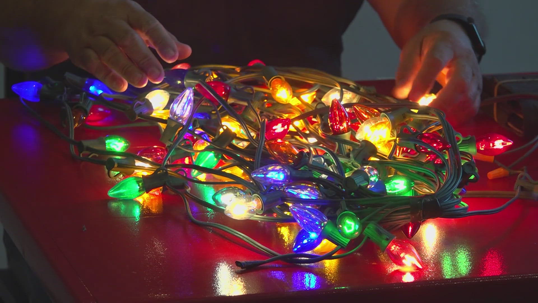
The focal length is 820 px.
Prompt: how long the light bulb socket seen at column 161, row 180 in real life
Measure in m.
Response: Judging from the image, the light bulb socket seen at column 161, row 180 is about 0.044 m long.

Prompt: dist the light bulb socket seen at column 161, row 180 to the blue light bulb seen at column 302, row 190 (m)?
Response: The distance of the light bulb socket seen at column 161, row 180 from the blue light bulb seen at column 302, row 190 is about 0.150 m.

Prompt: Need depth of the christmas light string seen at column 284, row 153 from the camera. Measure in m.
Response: The distance between the camera and the christmas light string seen at column 284, row 153 comes out to 0.871 m.

